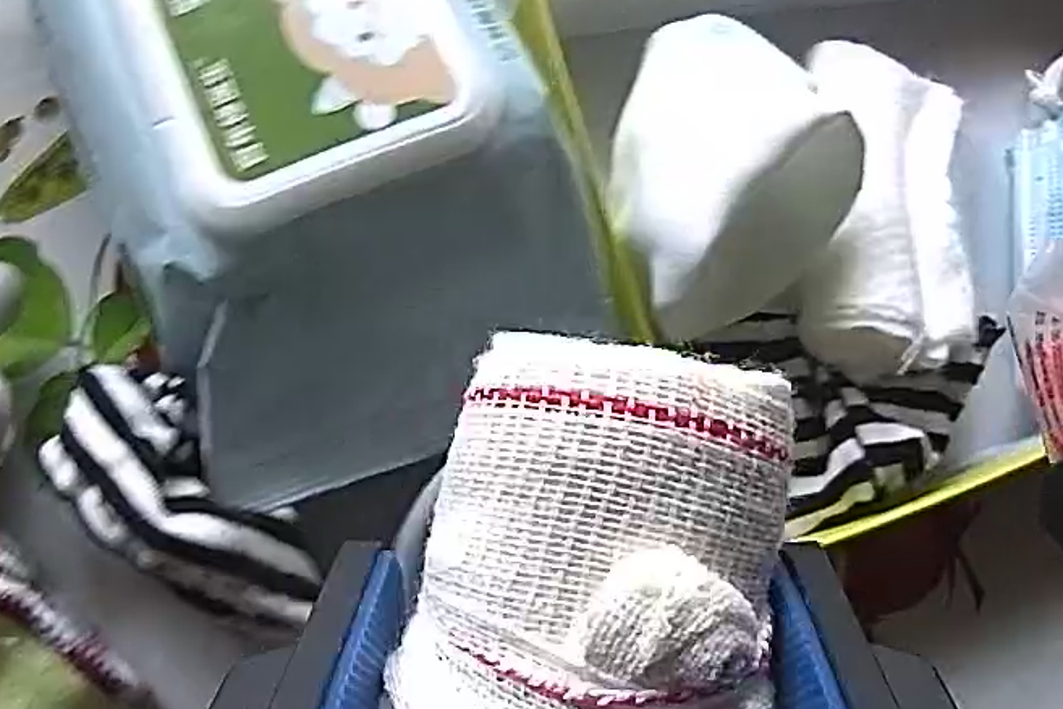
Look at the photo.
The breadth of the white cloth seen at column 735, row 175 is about 55 mm.
